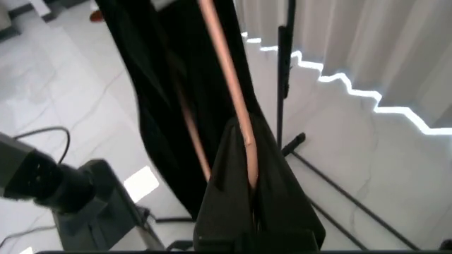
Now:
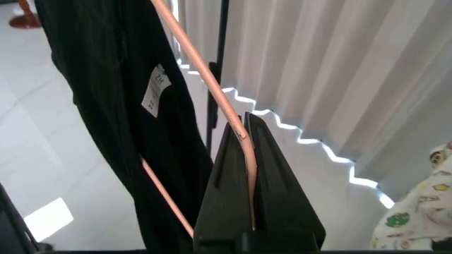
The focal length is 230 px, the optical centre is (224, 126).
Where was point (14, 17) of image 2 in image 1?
[93, 12]
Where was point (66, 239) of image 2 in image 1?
[158, 203]
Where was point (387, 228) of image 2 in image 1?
out of view
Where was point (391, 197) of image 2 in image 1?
out of view
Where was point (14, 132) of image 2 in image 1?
[107, 115]
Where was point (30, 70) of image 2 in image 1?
[110, 60]
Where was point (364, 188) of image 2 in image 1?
out of view
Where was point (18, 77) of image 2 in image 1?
[103, 68]
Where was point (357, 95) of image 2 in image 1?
out of view
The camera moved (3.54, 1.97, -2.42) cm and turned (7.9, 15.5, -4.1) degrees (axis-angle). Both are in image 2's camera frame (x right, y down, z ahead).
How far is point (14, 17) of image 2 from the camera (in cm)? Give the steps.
In image 1: (93, 12)
Lens distortion: small
With the camera's turn undone = (93, 12) rotated by (-7.9, -15.5, 4.1) degrees = (16, 17)
Parallax in x = 16 - 14 = 2 px, too small to triangulate
Estimated depth ~ 238.7 cm
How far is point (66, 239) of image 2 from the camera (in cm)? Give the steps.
In image 1: (158, 203)
Lens distortion: small
With the camera's turn undone = (158, 203) rotated by (-7.9, -15.5, 4.1) degrees = (68, 245)
Parallax in y = 245 - 239 = 6 px, too small to triangulate
Estimated depth ~ 100.1 cm
